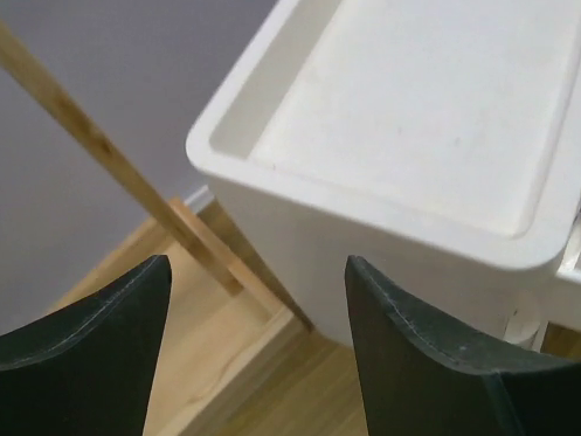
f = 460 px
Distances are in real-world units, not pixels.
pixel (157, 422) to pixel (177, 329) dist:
3.9 in
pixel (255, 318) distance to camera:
19.5 in
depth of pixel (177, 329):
20.4 in
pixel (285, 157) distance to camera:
11.1 in
